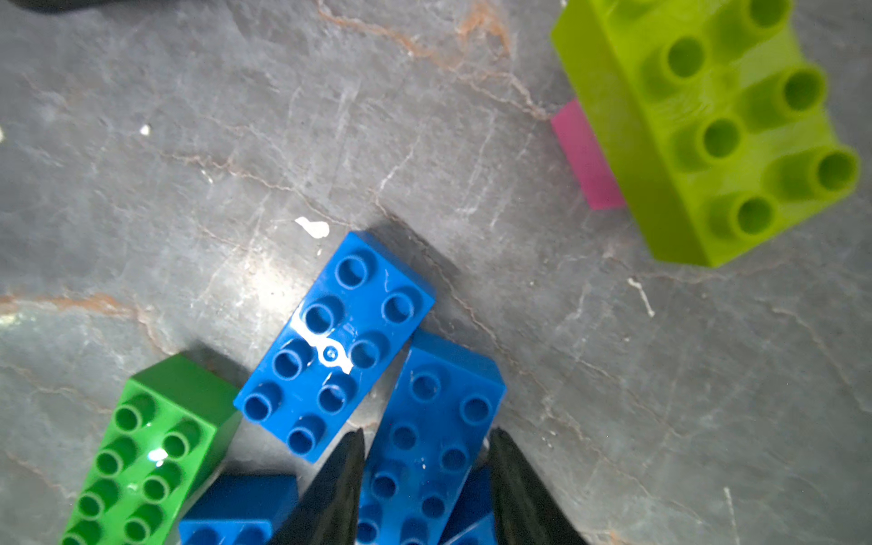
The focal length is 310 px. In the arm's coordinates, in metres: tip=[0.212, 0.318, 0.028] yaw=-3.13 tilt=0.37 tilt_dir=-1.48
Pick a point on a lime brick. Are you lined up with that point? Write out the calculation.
Lime brick: at (707, 132)
Spot straight below the gripper: (430, 446)
Error right in the picture ≈ 0.058 m
Error up in the picture ≈ 0.080 m
Picture right, in the arm's axes = (cos(yaw), sin(yaw)) = (cos(-3.13), sin(-3.13)) = (-1.000, -0.012)
Picture up, in the arm's axes = (-sin(yaw), cos(yaw)) = (0.012, -1.000)
Move = error right * picture right + error up * picture up = 0.058 * (-1.000, -0.012) + 0.080 * (0.012, -1.000) = (-0.057, -0.081) m
Target = tip + move = (0.212, 0.318) + (-0.057, -0.081) = (0.155, 0.237) m
Length of the move = sqrt((-0.057)^2 + (-0.081)^2) = 0.099 m
Lined up (within 0.02 m)? 0.099 >= 0.02, so no
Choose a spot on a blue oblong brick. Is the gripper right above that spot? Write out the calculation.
Blue oblong brick: at (439, 377)
Spot straight below the gripper: (430, 446)
Error right in the picture ≈ 0.002 m
Error up in the picture ≈ 0.022 m
Picture right, in the arm's axes = (cos(yaw), sin(yaw)) = (cos(-3.13), sin(-3.13)) = (-1.000, -0.012)
Picture up, in the arm's axes = (-sin(yaw), cos(yaw)) = (0.012, -1.000)
Move = error right * picture right + error up * picture up = 0.002 * (-1.000, -0.012) + 0.022 * (0.012, -1.000) = (-0.002, -0.022) m
Target = tip + move = (0.212, 0.318) + (-0.002, -0.022) = (0.210, 0.296) m
Length of the move = sqrt((-0.002)^2 + (-0.022)^2) = 0.022 m
Lined up (within 0.02 m)? 0.022 >= 0.02, so no
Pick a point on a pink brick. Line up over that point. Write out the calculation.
Pink brick: at (588, 156)
Spot straight below the gripper: (430, 446)
Error right in the picture ≈ 0.046 m
Error up in the picture ≈ 0.082 m
Picture right, in the arm's axes = (cos(yaw), sin(yaw)) = (cos(-3.13), sin(-3.13)) = (-1.000, -0.012)
Picture up, in the arm's axes = (-sin(yaw), cos(yaw)) = (0.012, -1.000)
Move = error right * picture right + error up * picture up = 0.046 * (-1.000, -0.012) + 0.082 * (0.012, -1.000) = (-0.045, -0.083) m
Target = tip + move = (0.212, 0.318) + (-0.045, -0.083) = (0.167, 0.235) m
Length of the move = sqrt((-0.045)^2 + (-0.083)^2) = 0.094 m
Lined up before the move (within 0.02 m)? 0.094 >= 0.02, so no
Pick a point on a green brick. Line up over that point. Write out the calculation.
Green brick: at (141, 448)
Spot straight below the gripper: (430, 446)
Error right in the picture ≈ -0.093 m
Error up in the picture ≈ -0.004 m
Picture right, in the arm's axes = (cos(yaw), sin(yaw)) = (cos(-3.13), sin(-3.13)) = (-1.000, -0.012)
Picture up, in the arm's axes = (-sin(yaw), cos(yaw)) = (0.012, -1.000)
Move = error right * picture right + error up * picture up = -0.093 * (-1.000, -0.012) + (-0.004) * (0.012, -1.000) = (0.093, 0.005) m
Target = tip + move = (0.212, 0.318) + (0.093, 0.005) = (0.305, 0.323) m
Length of the move = sqrt(0.093^2 + 0.005^2) = 0.093 m
Lined up before the move (within 0.02 m)? 0.093 >= 0.02, so no
